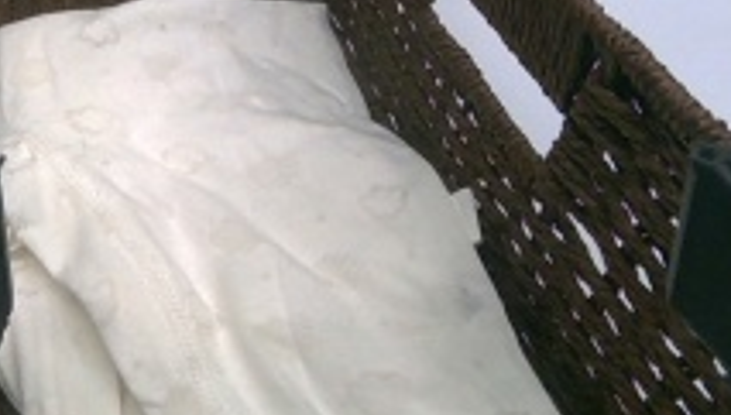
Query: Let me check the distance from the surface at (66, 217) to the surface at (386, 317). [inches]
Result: 4.1 inches
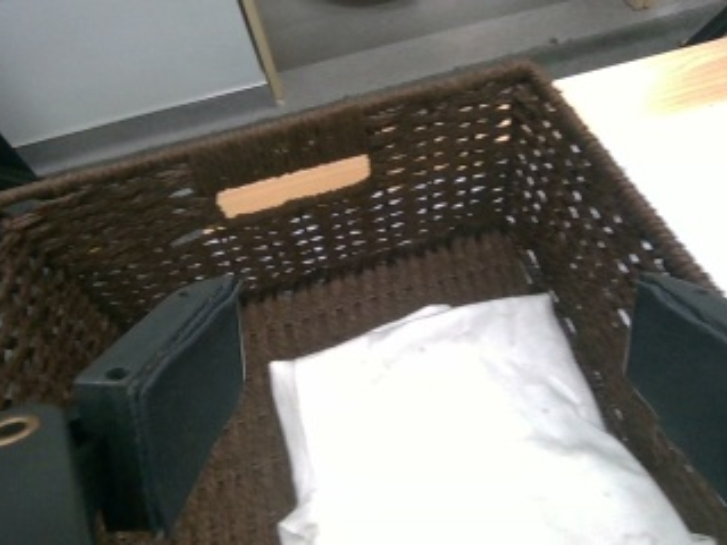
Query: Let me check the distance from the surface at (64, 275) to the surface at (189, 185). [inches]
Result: 3.3 inches
